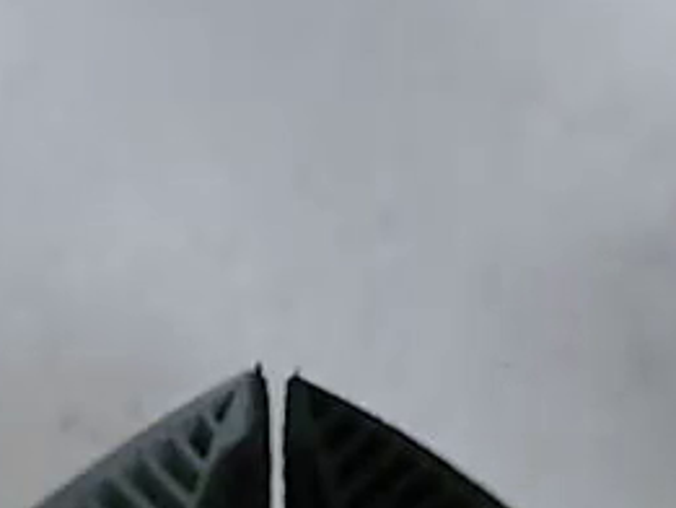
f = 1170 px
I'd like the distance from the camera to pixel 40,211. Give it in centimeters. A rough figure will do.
22 cm.
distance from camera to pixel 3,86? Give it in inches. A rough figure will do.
9 in.
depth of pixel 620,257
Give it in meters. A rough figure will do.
0.21 m.
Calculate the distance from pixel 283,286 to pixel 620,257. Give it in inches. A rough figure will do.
2 in.
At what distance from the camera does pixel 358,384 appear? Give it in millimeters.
201 mm.
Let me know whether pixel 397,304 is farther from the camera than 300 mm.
No.
